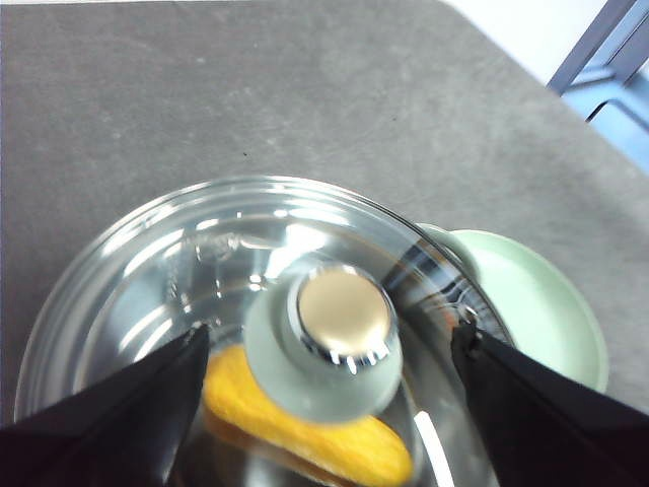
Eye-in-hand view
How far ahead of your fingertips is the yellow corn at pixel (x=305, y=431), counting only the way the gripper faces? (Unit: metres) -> 0.094 m.
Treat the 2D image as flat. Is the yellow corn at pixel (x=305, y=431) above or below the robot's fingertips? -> Below.
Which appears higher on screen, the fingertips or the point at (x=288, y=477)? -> The fingertips.
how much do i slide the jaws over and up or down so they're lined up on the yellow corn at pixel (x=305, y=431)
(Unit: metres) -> 0.015 m left and 0.120 m down.
